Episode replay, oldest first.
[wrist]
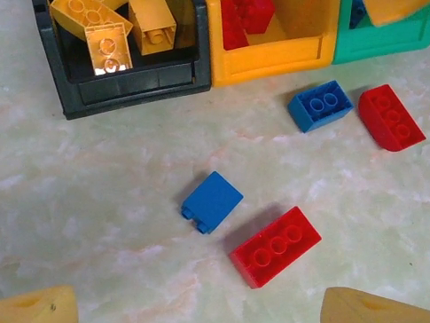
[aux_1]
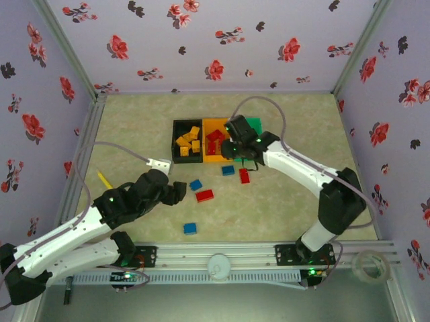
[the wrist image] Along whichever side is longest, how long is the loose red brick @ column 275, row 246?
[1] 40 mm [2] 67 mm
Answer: 2
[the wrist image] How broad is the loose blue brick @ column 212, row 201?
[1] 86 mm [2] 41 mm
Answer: 2
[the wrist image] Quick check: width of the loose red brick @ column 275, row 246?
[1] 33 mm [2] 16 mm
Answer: 1
